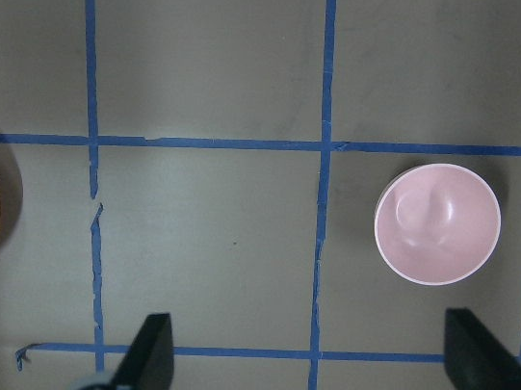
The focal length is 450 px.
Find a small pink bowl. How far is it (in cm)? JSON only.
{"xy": [436, 223], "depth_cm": 47.5}
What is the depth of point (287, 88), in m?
0.454
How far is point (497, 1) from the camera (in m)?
0.439
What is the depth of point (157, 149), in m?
0.465
